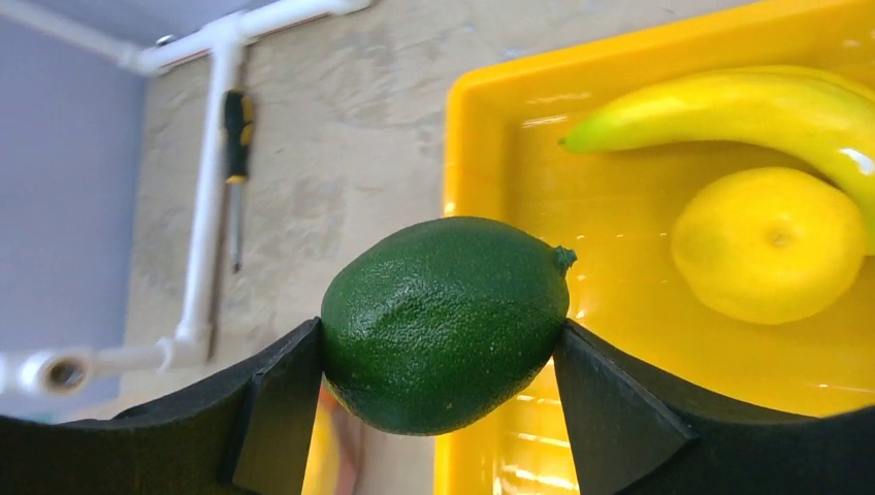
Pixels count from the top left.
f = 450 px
Q: 50 millimeters of clearance, enough for the dark green toy fruit?
A: no
Q: Is the banana farther from the camera than the dark green toy fruit, or is it the other way around?
A: the banana
Q: Give the depth of the lemon relative to the camera.
A: 192 millimeters
